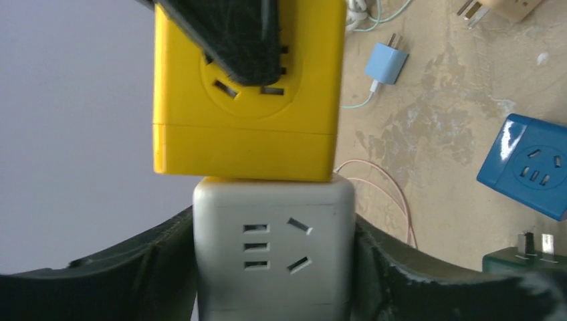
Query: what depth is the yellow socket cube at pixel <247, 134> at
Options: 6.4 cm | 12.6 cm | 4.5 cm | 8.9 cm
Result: 8.9 cm
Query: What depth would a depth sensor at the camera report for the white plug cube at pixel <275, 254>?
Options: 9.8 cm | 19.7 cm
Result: 9.8 cm
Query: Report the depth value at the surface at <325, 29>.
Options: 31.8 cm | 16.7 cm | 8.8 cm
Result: 8.8 cm
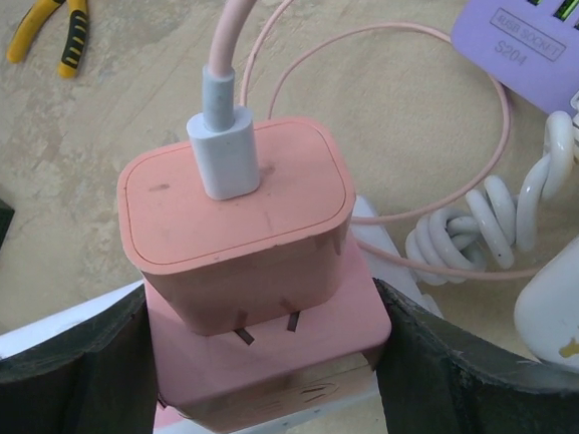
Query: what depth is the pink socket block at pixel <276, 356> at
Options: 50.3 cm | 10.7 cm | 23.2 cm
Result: 10.7 cm
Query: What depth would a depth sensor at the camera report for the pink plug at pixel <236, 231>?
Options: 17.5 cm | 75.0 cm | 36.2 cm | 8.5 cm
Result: 8.5 cm
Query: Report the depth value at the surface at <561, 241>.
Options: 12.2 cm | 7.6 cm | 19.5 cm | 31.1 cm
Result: 19.5 cm
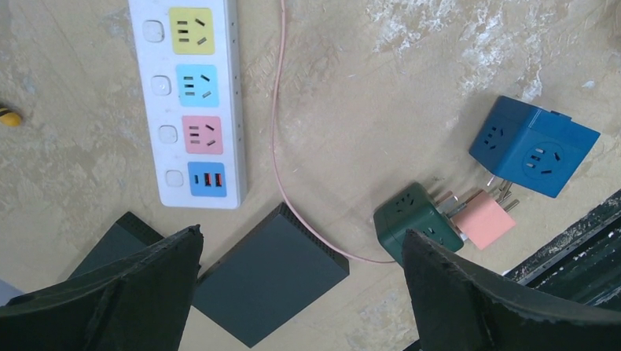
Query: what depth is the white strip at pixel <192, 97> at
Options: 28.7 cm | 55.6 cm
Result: 28.7 cm
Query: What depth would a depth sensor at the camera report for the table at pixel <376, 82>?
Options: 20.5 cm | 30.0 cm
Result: 30.0 cm
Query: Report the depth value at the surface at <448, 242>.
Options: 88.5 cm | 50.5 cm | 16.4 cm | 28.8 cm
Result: 28.8 cm
